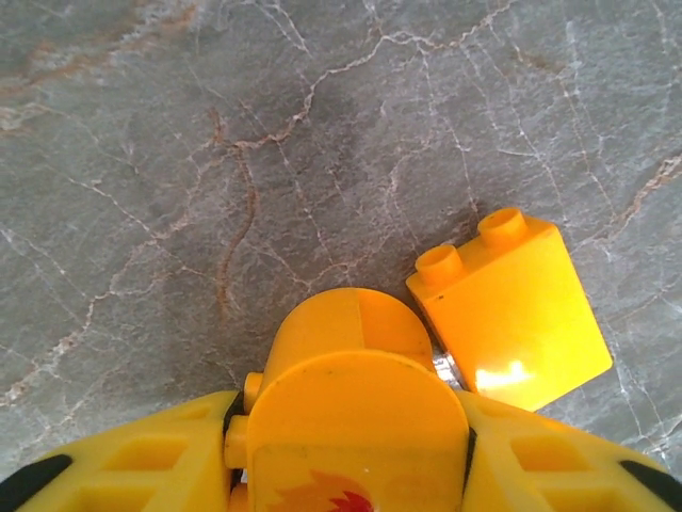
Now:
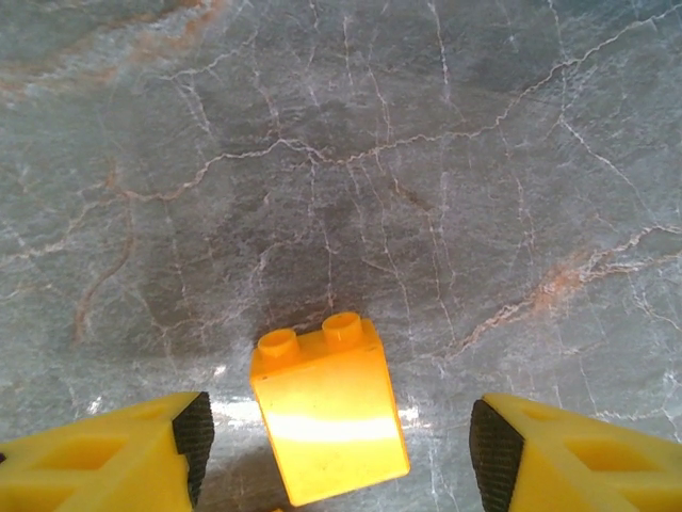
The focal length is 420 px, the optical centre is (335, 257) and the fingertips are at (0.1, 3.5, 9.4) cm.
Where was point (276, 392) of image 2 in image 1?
[455, 309]
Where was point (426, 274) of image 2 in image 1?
[570, 148]
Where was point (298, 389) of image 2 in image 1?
[478, 300]
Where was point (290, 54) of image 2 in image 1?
out of view
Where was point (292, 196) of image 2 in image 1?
[409, 99]
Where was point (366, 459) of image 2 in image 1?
[566, 360]
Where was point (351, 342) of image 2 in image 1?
[521, 235]
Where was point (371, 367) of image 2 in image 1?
[551, 255]
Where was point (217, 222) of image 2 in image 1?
[337, 150]
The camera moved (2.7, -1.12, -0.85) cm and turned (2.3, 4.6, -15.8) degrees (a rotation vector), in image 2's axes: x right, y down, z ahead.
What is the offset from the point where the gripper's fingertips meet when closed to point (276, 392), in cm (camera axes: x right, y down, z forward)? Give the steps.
Same point in image 1: (455, 309)
Lens distortion: small
Without the rotation = (455, 309) rotated by (-2.3, -4.6, 15.8) degrees = (400, 351)
Parallax in x = 400 - 276 = 124 px
Pixels from centre = 400 - 335 = 65 px
Depth = (focal length · move right - pixels from centre · move ahead) / parallax = (420 · 2.7 - 65 · (-0.85)) / 124 = (1134 - (-55.25)) / 124 = 1189.25 / 124 = 9.6 cm
Right of the camera = (x - centre x) · depth / focal length = (276 - 335) · 9.6 / 420 = -1.3 cm
Down from the camera = (y - centre y) · depth / focal length = (392 - 257) · 9.6 / 420 = 3.1 cm
Offset = (right, down, depth) - fingertips = (-1.3, 3.1, 9.6) - (0.1, 3.5, 9.4) = (-1.4, -0.4, 0.2) cm
If I closed now, would that point be between the fingertips? yes
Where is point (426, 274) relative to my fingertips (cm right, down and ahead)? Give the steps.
Same point in image 1: (570, 148)
Lens distortion: small
Without the rotation = (570, 148) rotated by (-2.3, -4.6, 15.8) degrees = (544, 230)
Parallax in x = 544 - 426 = 118 px
Pixels from centre = 544 - 335 = 209 px
Depth = (focal length · move right - pixels from centre · move ahead) / parallax = (420 · 2.7 - 209 · (-0.85)) / 118 = (1134 - (-177.65)) / 118 = 1311.65 / 118 = 11.1 cm
Right of the camera = (x - centre x) · depth / focal length = (426 - 335) · 11.1 / 420 = 2.4 cm
Down from the camera = (y - centre y) · depth / focal length = (274 - 257) · 11.1 / 420 = 0.4 cm
Offset = (right, down, depth) - fingertips = (2.4, 0.4, 11.1) - (0.1, 3.5, 9.4) = (2.3, -3.1, 1.7) cm
If I closed now, would that point be between the fingertips? no
